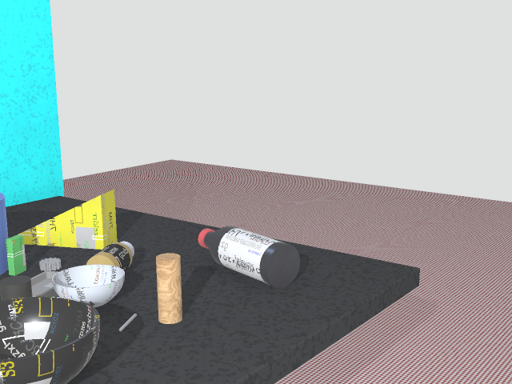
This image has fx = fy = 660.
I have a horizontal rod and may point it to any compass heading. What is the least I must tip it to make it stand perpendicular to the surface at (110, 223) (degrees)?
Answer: 0°
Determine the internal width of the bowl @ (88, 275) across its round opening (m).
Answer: 0.09 metres
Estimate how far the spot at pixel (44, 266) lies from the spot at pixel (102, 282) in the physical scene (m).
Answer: 0.14 metres
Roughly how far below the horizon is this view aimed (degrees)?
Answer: 12°
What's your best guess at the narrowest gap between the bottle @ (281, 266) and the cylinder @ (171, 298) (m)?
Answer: 0.13 metres
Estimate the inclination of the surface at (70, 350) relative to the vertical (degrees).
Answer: 2°
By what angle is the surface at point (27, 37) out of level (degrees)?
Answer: 90°
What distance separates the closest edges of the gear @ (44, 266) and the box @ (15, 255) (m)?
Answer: 0.02 metres
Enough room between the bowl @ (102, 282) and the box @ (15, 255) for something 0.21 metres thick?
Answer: no
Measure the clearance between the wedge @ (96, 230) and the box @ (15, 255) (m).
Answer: 0.12 metres
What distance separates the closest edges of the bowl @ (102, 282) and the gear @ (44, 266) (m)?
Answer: 0.11 metres
